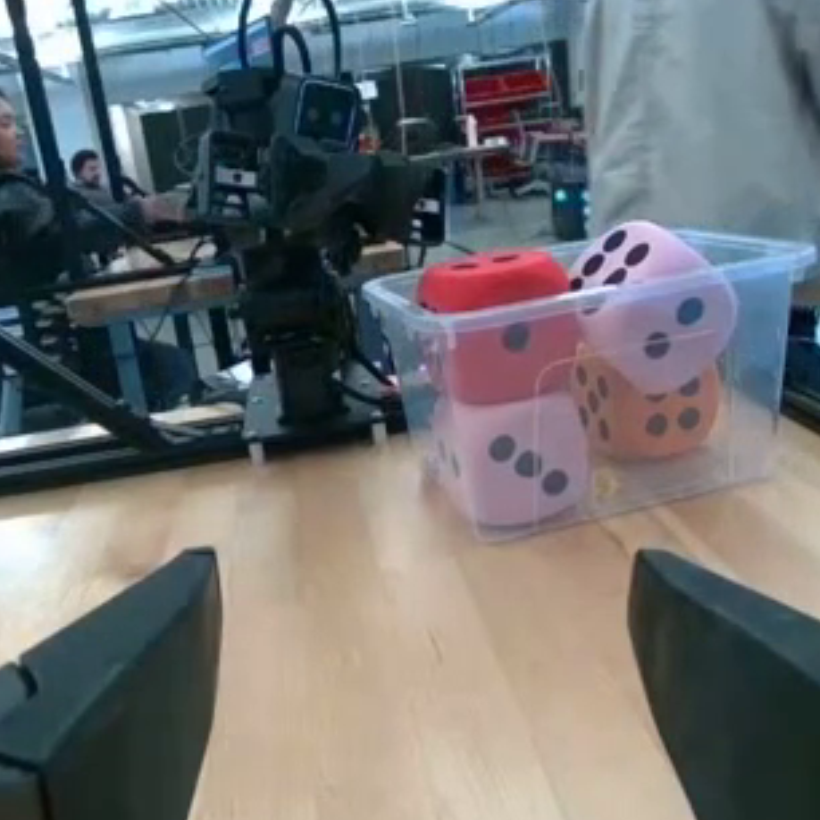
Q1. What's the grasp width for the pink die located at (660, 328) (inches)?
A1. Best guess: 4.0in.

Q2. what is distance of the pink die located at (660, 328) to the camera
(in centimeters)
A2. I'd estimate 50.8cm.

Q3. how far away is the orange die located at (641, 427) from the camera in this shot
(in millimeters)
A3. Somewhere near 538mm.

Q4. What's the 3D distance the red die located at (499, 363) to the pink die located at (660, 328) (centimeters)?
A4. The distance is about 9.8cm.

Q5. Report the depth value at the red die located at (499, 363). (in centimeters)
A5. Looks like 50.1cm.

